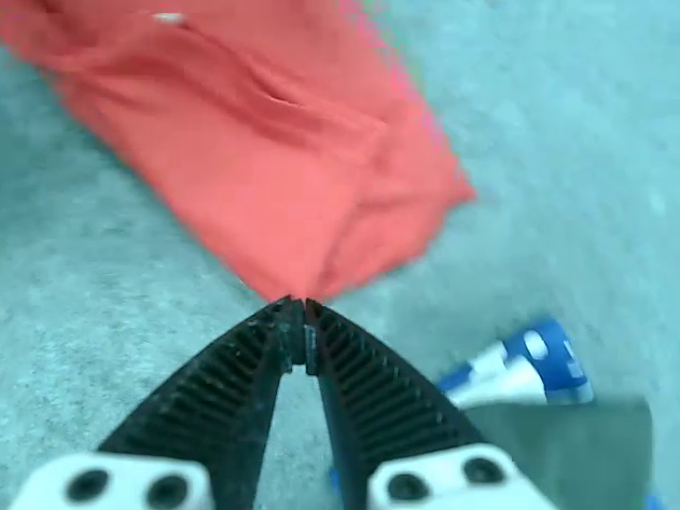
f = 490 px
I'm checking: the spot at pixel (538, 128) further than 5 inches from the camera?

yes

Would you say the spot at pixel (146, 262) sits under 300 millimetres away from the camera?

yes

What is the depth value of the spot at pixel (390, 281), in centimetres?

about 26.4 centimetres

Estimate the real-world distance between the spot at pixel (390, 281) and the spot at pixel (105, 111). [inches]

about 6.3 inches

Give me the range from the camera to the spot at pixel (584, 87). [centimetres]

about 25.3 centimetres

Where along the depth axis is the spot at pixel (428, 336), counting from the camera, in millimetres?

about 278 millimetres

